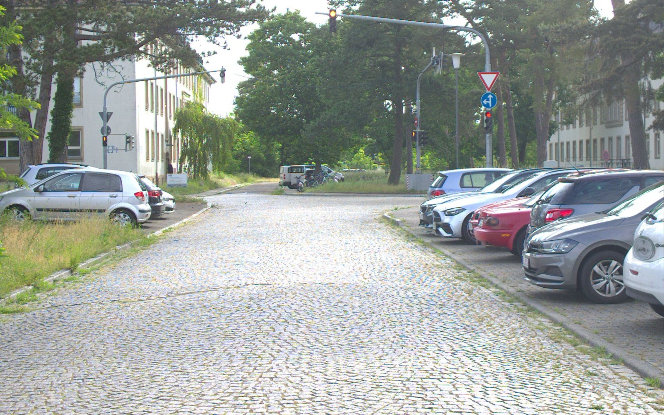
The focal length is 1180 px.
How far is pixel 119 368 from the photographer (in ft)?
29.5

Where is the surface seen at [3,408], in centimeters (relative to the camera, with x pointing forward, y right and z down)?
(756, -208, 130)

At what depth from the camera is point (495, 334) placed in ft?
35.9

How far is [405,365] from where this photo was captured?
29.9 feet

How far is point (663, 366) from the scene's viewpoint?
941 cm

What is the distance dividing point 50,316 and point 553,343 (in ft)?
17.2

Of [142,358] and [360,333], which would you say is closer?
[142,358]

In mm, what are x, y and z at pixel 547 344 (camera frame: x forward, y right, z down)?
(10703, 1968, 1272)

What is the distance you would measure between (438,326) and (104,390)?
4138 millimetres

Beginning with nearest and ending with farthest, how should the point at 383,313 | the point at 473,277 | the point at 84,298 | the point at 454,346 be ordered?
1. the point at 454,346
2. the point at 383,313
3. the point at 84,298
4. the point at 473,277

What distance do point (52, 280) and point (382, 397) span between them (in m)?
9.02

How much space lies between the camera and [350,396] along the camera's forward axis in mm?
7857

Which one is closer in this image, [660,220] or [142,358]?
[142,358]

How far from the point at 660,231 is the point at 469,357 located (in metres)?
2.65

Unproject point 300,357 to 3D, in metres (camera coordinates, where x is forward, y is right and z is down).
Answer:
(9.35, -0.23, 1.21)

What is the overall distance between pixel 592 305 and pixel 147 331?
17.1ft

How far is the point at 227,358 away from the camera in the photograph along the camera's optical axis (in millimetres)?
9335

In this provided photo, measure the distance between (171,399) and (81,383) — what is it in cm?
108

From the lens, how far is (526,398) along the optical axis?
7.88 meters

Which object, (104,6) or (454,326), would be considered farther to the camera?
(104,6)

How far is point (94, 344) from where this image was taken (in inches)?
406

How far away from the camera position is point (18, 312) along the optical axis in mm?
13027

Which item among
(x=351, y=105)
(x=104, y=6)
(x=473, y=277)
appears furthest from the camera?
(x=351, y=105)
